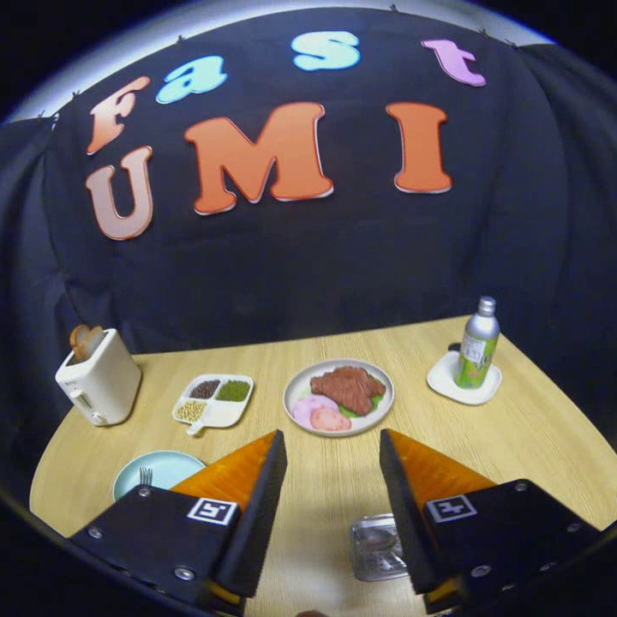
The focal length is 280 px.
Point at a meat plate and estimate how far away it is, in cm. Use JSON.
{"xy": [323, 416], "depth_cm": 46.9}
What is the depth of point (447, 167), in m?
0.567
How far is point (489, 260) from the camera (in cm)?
70.8
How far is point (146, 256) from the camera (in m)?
0.704
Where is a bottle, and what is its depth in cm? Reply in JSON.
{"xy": [483, 328], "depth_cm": 40.2}
